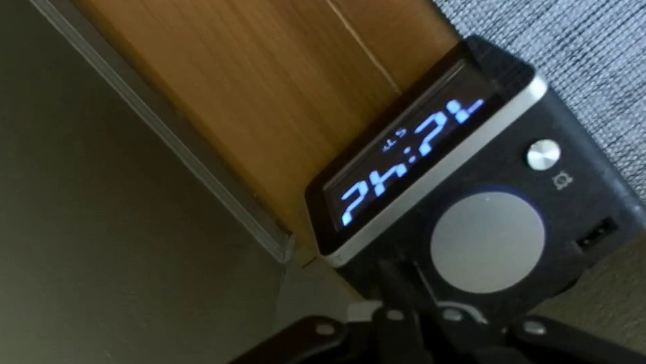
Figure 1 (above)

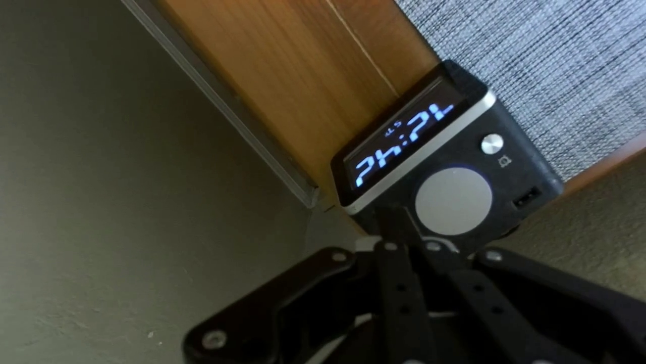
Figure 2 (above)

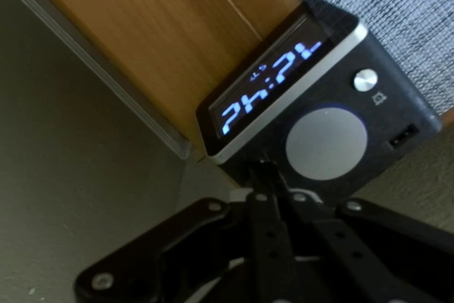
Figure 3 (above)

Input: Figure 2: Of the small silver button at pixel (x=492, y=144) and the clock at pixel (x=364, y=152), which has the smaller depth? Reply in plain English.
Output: It looks like the small silver button is nearer.
